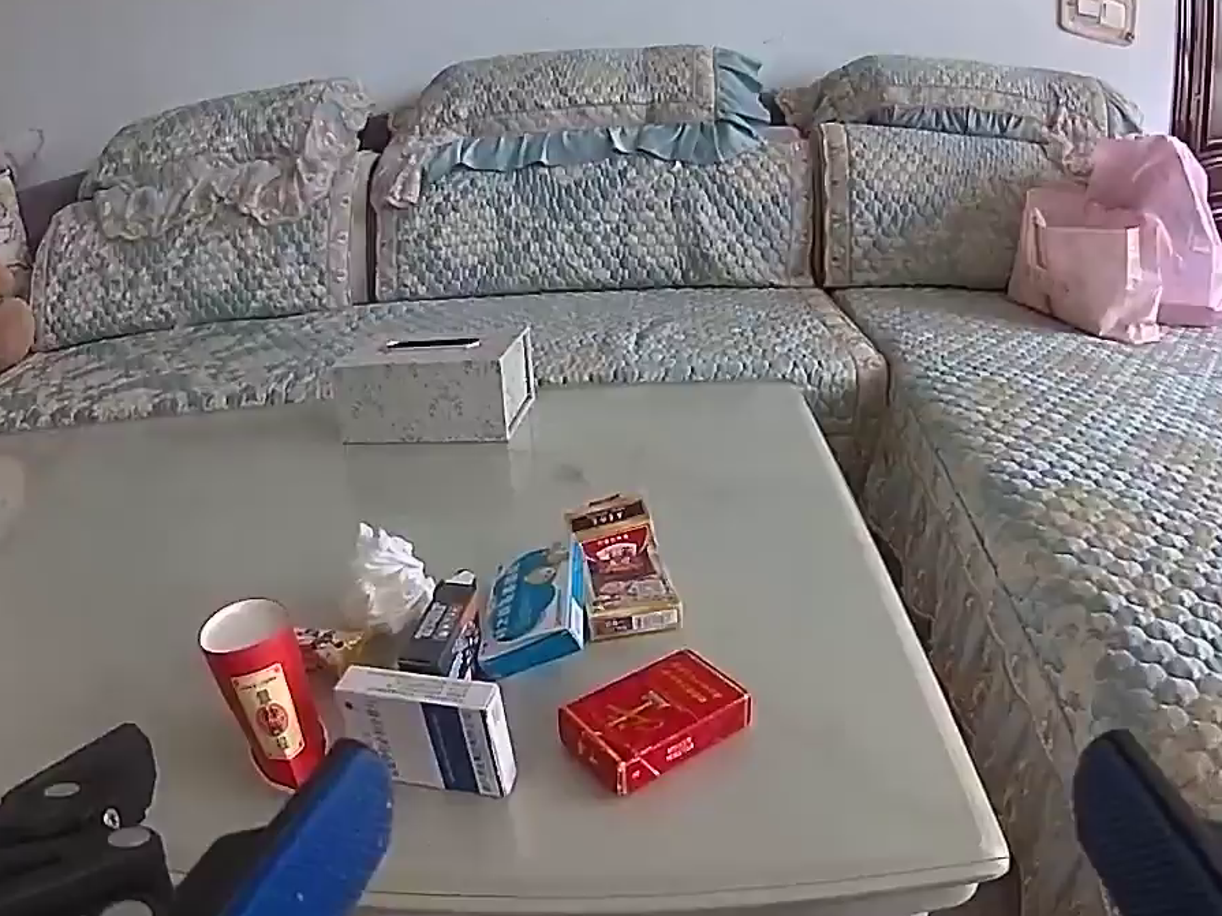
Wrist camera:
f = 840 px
**Scanning this image left to right, as in English, would you reach the white tissue after or before the centre?**
before

**Is the strip of image to the left of the white tissue narrower than the strip to its right?**
yes

